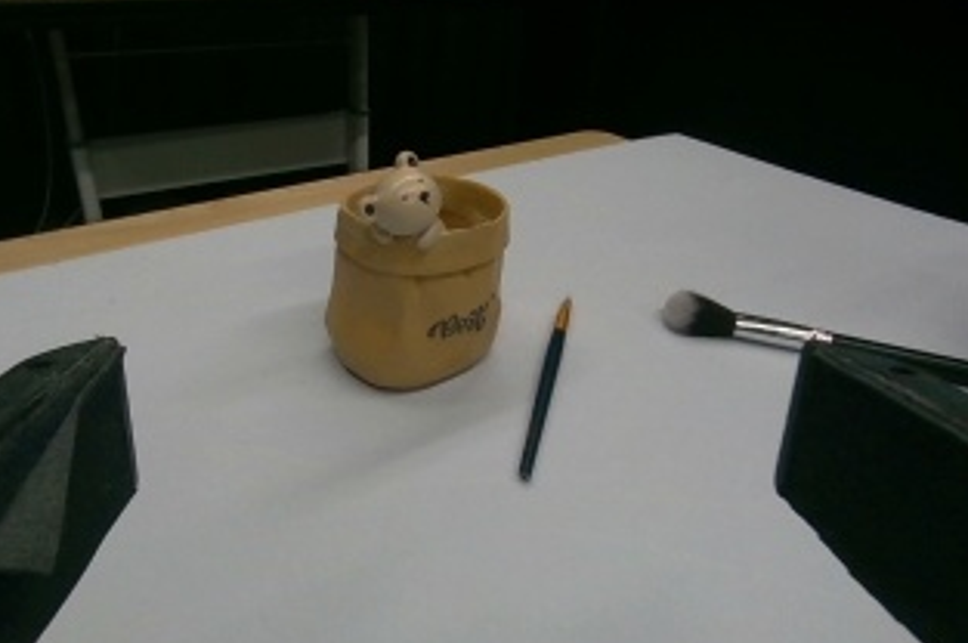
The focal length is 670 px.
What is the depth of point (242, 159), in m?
1.783
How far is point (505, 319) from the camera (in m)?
0.371
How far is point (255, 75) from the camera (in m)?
1.712
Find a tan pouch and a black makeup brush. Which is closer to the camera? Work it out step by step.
Tan pouch: pixel (415, 295), depth ≈ 28.5 cm
Black makeup brush: pixel (697, 316), depth ≈ 35.4 cm
Comparison: 28.5 < 35.4
Answer: tan pouch
